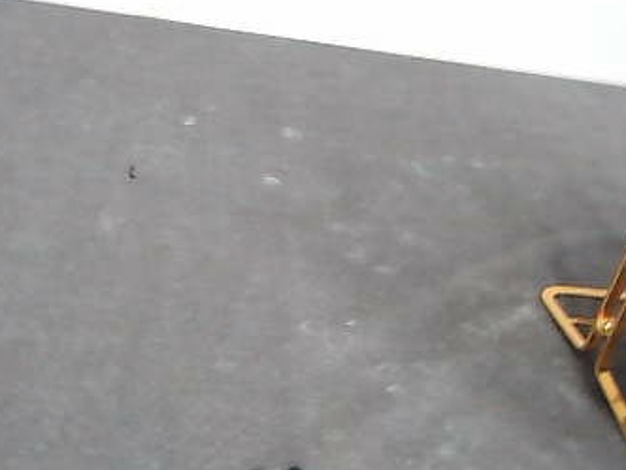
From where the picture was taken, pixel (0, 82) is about 533 mm away.
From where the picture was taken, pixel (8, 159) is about 447 mm away.
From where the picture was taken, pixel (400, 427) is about 320 mm away.
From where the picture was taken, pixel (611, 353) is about 367 mm away.
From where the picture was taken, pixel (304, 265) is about 410 mm away.
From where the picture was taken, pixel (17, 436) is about 278 mm away.
